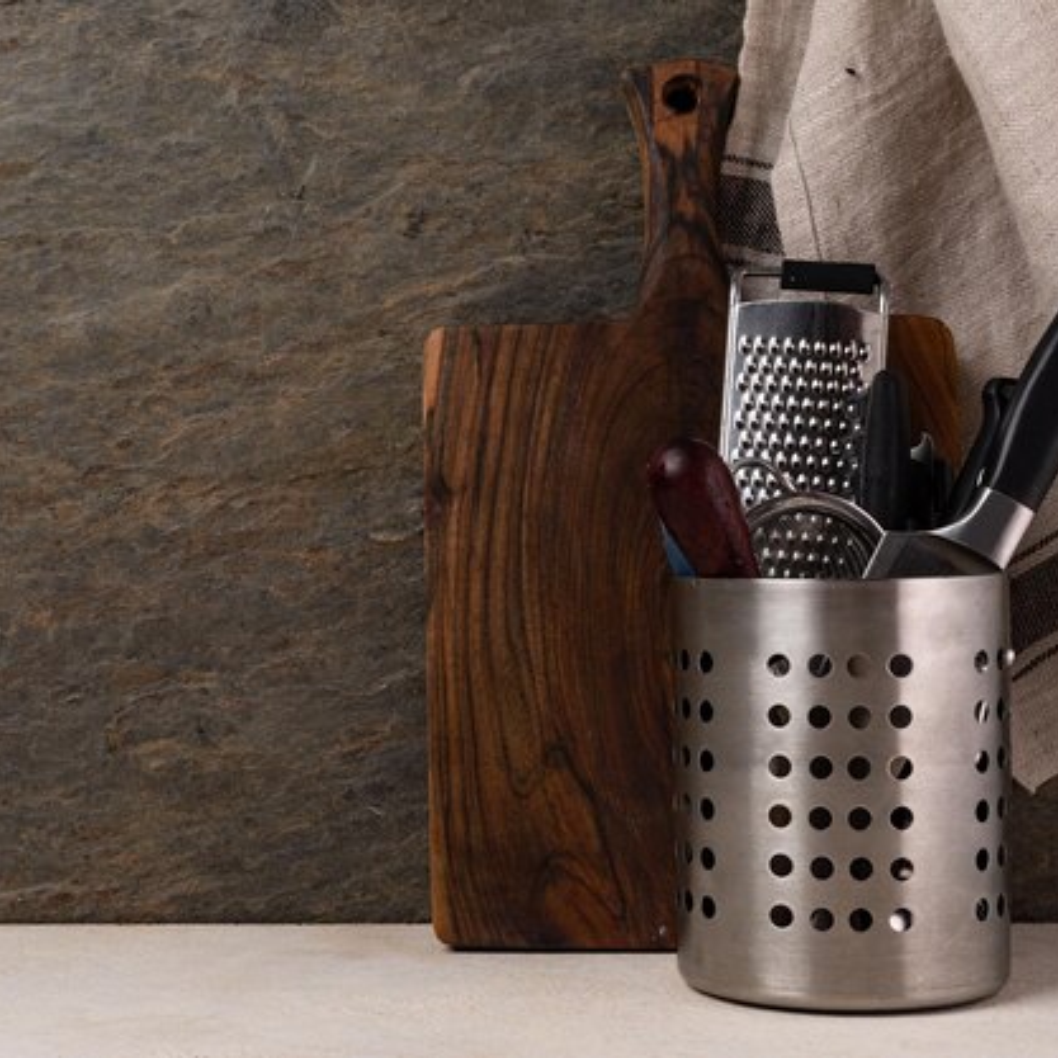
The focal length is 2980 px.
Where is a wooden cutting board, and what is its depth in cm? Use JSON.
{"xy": [569, 572], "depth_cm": 123.2}
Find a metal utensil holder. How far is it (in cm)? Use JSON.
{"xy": [843, 790], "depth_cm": 110.6}
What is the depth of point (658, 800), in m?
1.230
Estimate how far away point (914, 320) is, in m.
1.225
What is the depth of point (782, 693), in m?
1.113
